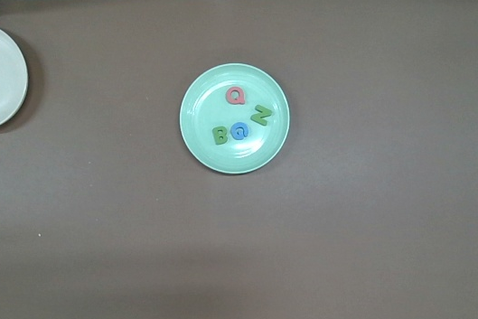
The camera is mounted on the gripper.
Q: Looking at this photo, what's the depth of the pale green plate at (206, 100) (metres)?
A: The estimated depth of the pale green plate at (206, 100) from the camera is 0.647 metres.
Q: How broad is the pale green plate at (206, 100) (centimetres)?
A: In reality, the pale green plate at (206, 100) is 19.9 centimetres wide.
